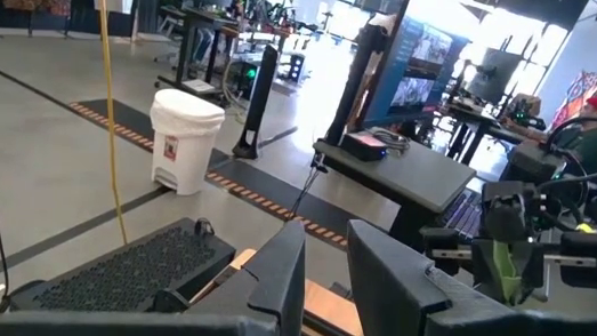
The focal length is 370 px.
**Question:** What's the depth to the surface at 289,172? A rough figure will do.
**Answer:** Depth: 133 in.

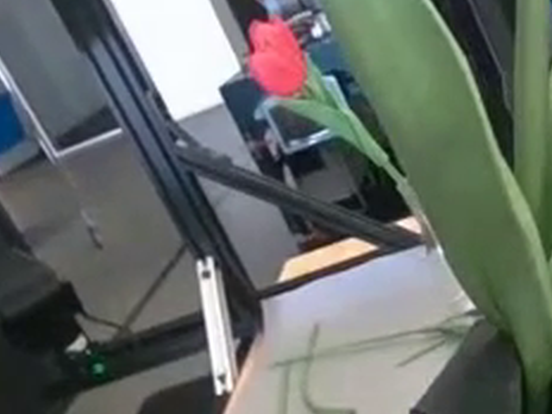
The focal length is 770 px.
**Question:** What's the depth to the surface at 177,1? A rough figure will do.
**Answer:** Depth: 187 in.

